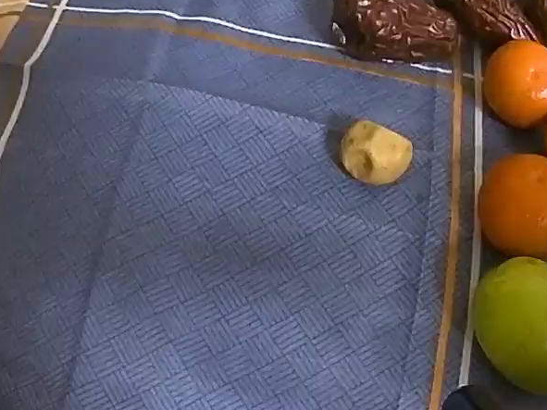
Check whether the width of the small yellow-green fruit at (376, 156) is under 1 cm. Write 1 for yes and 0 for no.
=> 0
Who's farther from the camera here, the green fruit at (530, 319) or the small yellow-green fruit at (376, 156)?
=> small yellow-green fruit
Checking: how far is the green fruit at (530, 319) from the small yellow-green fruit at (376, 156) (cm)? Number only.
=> 7.7
